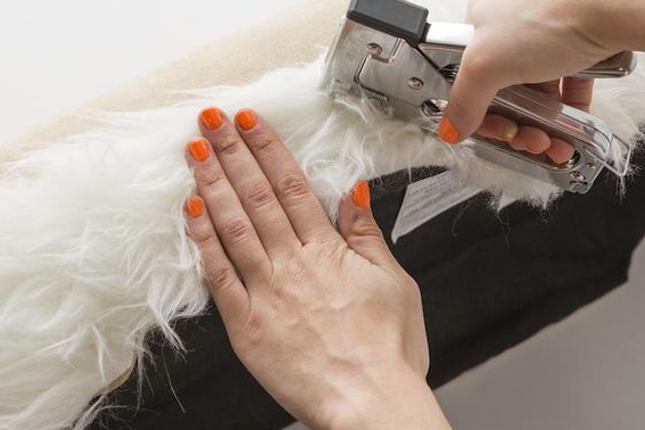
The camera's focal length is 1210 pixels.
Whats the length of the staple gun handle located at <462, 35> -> 11.3 centimetres
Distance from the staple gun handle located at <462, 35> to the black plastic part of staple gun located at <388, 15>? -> 4.3 centimetres
